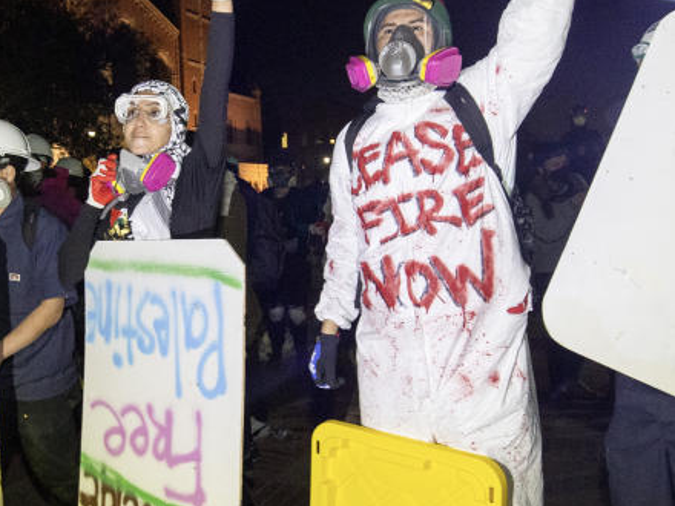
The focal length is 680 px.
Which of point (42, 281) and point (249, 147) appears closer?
point (42, 281)

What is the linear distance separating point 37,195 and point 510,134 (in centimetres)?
512

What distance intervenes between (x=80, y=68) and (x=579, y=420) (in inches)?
1136

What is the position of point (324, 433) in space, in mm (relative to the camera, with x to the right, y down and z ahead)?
(-48, 502, 1998)

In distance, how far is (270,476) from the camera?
14.7 ft

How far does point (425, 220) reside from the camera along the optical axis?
225cm

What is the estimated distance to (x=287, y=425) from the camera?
5.44 meters

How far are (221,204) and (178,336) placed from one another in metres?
0.95

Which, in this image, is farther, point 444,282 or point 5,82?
point 5,82

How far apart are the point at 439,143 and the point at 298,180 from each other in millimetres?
7010

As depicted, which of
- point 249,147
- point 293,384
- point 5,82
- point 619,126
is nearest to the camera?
point 619,126

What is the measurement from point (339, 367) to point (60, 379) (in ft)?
16.3

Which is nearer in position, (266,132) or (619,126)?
(619,126)

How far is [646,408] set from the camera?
269 cm

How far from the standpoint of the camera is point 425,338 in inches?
88.5

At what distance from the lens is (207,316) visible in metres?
1.92

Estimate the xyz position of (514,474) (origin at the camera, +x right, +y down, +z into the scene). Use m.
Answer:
(0.52, 0.66, 2.28)

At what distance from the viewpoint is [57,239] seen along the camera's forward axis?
2.92 m

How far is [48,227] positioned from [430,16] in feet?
6.10

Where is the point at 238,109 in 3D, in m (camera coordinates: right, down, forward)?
(-10.08, -14.68, 67.42)

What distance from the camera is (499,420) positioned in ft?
7.37

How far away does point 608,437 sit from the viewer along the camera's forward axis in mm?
2834

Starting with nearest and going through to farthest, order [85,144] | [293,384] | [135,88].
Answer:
[135,88], [293,384], [85,144]
